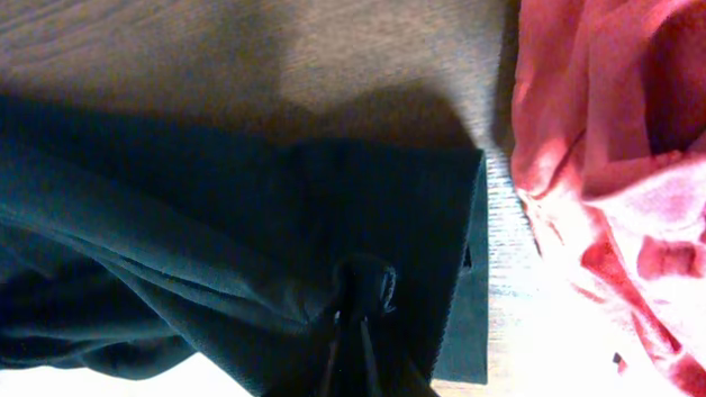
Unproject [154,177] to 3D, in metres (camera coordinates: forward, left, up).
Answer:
(0.179, 0.099, 0.011)

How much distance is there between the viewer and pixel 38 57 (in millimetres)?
169

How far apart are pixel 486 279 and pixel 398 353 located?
0.391 feet

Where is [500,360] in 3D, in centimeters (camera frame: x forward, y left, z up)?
(20.5, -8.3, -9.1)

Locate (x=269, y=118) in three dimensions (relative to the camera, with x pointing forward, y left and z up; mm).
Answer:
(157, 36, 35)

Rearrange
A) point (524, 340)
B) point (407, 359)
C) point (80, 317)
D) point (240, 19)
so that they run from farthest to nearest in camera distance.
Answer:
point (80, 317), point (524, 340), point (240, 19), point (407, 359)

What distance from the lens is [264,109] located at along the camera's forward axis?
6.12 inches

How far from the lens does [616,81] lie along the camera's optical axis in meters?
0.08

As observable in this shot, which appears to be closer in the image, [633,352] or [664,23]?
[664,23]

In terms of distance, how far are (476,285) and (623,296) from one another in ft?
0.19

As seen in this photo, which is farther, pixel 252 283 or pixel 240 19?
pixel 252 283

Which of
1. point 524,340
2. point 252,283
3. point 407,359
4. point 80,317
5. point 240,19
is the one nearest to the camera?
point 407,359

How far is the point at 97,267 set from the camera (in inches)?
8.98

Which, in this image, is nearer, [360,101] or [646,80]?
[646,80]

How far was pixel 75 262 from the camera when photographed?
0.23 metres

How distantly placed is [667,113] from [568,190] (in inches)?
1.59

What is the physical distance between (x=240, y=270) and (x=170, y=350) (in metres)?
0.13

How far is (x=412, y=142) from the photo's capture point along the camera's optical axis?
14.8 cm

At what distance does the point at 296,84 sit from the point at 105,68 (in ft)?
0.30

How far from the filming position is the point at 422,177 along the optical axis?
14.0 cm

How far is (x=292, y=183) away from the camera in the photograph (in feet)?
0.53

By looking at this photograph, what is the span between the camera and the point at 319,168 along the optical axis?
0.16 meters

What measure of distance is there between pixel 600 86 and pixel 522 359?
0.17m
